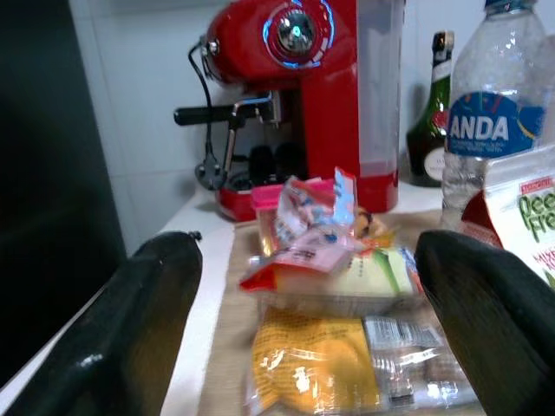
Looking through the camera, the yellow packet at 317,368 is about 16.5 centimeters away.
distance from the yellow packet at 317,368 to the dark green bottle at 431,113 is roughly 48.0 centimeters
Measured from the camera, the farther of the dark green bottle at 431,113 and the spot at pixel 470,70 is the dark green bottle at 431,113.
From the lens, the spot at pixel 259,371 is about 16.9 centimeters away.
